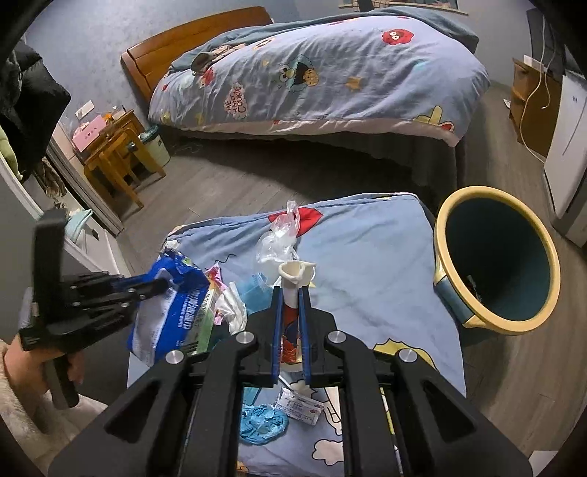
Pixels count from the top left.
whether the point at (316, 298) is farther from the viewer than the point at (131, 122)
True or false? false
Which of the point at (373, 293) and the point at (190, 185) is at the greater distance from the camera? the point at (190, 185)
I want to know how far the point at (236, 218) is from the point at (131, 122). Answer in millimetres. 1527 mm
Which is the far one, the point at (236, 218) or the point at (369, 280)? the point at (236, 218)
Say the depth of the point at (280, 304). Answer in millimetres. 102 mm
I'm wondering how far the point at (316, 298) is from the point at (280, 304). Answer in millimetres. 204 mm
